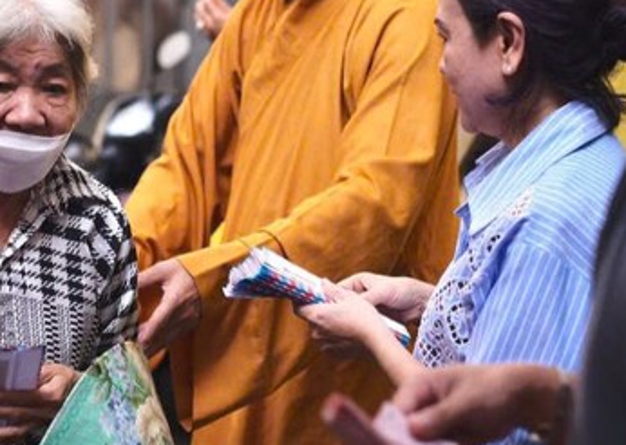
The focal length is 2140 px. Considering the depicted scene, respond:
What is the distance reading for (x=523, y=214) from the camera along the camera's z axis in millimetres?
2414

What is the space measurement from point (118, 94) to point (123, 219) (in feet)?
19.2

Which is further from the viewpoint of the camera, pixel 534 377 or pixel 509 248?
pixel 509 248

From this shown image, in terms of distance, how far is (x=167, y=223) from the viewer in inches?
154

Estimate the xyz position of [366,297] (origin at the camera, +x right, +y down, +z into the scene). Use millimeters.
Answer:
(76, 107, 3052)

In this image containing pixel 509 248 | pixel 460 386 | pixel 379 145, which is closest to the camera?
pixel 460 386

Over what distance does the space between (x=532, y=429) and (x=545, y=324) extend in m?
0.47

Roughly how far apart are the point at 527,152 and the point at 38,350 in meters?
0.68

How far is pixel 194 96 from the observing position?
4037mm

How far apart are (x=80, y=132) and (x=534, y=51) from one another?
5.98m

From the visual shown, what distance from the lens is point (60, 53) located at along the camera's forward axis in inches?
118

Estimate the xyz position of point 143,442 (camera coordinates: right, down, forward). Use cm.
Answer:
(-21, 28, 269)

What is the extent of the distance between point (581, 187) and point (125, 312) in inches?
33.7

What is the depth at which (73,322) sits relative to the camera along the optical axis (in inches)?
117

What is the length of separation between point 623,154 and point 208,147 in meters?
1.53

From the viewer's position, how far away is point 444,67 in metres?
2.71

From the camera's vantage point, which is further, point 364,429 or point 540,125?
point 540,125

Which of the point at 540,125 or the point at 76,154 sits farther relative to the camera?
the point at 76,154

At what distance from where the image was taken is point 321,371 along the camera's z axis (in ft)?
12.3

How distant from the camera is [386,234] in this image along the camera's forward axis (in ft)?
11.9

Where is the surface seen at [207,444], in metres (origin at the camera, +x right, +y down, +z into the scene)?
(-0.19, 0.40, 3.90)

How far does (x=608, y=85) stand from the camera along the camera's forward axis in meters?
2.66

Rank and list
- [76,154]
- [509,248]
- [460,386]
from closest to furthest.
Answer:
[460,386] → [509,248] → [76,154]
